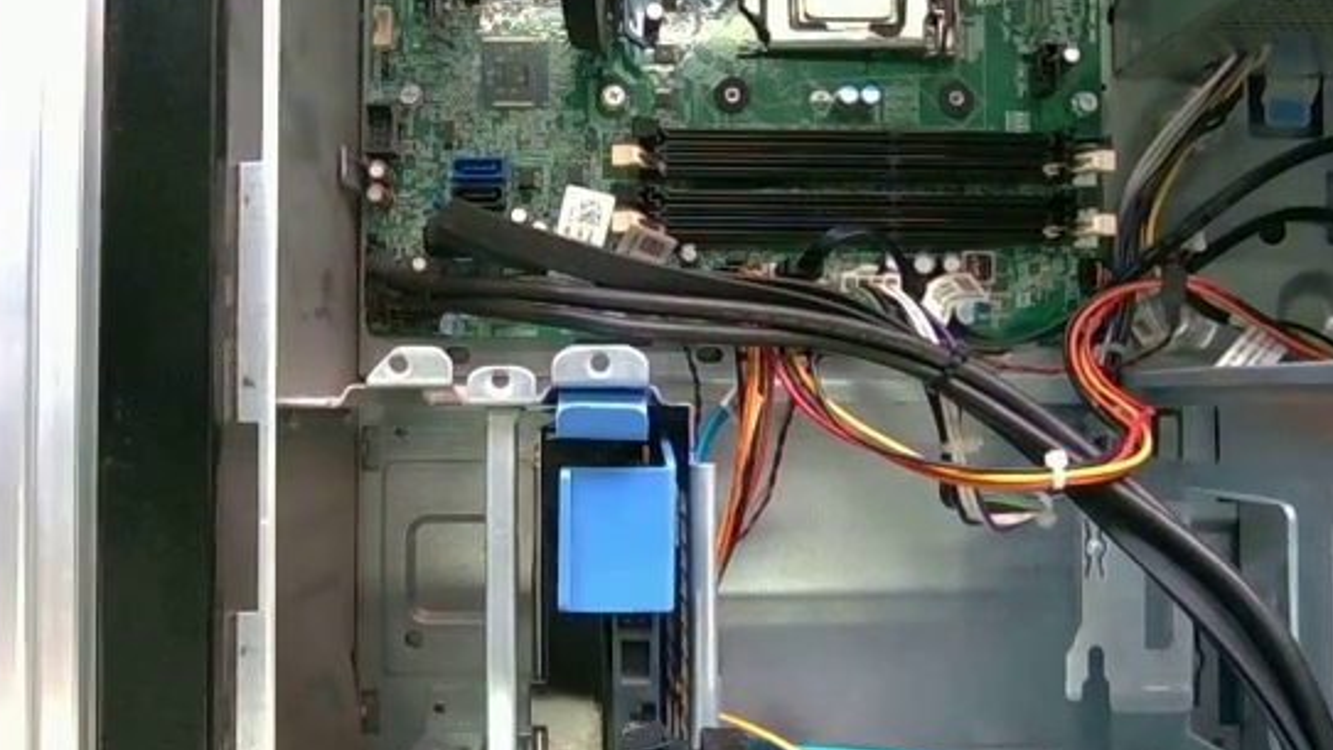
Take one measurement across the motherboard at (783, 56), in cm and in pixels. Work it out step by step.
True size ≈ 24.6 cm
Edge pixels: (367, 56), (1100, 56)
Apparent size = 1100 − 367 = 733 px
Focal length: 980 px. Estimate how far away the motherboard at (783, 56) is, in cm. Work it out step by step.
Distance from the camera = focal length × true size / apparent size = 980 × 24.6 / 733 = 32.9 cm
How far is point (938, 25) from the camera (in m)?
0.322
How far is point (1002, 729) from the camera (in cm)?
33.6
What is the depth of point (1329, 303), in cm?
33.4
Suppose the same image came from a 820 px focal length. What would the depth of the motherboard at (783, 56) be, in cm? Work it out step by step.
Distance from the camera = focal length × true size / apparent size = 820 × 24.6 / 733 = 27.5 cm
